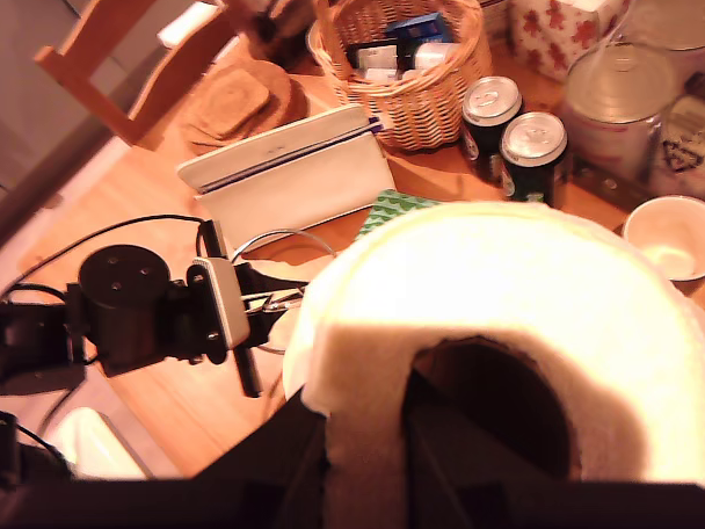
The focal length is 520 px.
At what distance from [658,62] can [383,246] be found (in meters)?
0.506

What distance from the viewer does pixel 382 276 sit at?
0.109 meters

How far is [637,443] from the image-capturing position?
10.7 cm

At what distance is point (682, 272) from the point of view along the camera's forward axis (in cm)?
50.4

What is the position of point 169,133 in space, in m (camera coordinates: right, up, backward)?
(-0.292, 0.209, -0.846)

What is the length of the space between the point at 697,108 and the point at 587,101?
9.1 cm

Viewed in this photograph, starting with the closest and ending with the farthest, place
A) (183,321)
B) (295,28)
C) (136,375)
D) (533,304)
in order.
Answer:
(533,304) → (183,321) → (136,375) → (295,28)

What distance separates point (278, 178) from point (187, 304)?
0.794 ft

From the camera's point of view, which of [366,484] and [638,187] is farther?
[638,187]

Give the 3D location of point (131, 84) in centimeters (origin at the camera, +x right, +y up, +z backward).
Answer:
(-94.7, 77.4, -227.2)

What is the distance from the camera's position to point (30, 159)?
84.77 inches

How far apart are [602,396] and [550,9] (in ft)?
1.927

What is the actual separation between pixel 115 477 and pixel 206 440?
11.3 centimetres

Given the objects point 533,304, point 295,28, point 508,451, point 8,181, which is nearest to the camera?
point 508,451

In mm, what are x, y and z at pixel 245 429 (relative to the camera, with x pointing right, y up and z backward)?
(-117, -180, -576)

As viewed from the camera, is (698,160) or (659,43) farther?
(659,43)

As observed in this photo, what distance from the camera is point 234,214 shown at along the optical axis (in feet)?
2.099

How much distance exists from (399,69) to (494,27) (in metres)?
0.135

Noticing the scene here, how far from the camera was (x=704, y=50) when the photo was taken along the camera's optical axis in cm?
48.2

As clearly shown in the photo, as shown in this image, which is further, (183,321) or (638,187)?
(638,187)

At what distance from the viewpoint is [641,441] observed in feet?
0.351

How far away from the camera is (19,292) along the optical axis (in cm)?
43.3

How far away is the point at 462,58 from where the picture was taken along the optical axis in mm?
568
